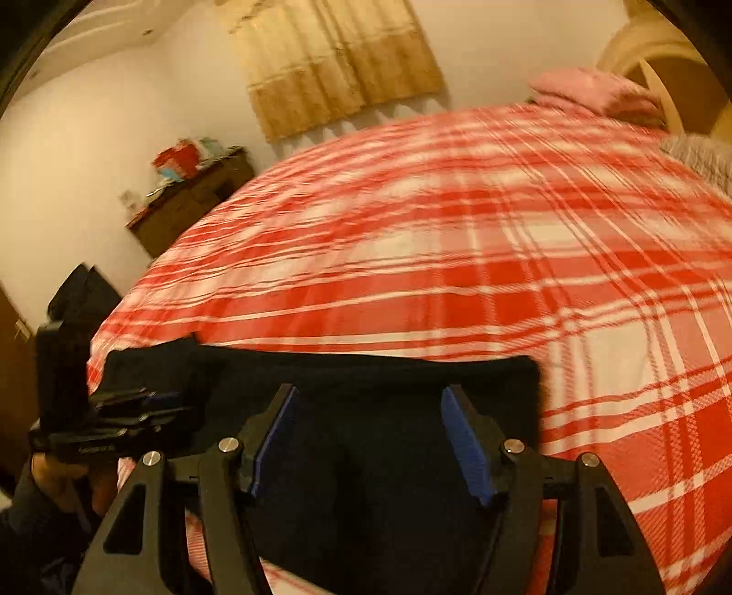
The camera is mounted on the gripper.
Point (488, 135): how much farther than point (488, 454)? Answer in inches. Answer: 17.1
Can you estimate how far point (546, 122) is from point (488, 454)? Answer in inches. Answer: 33.0
How far is point (314, 455) from me, looking through this camera? Answer in inches. Answer: 5.3
depth of point (546, 122)
Answer in inches. Answer: 19.9
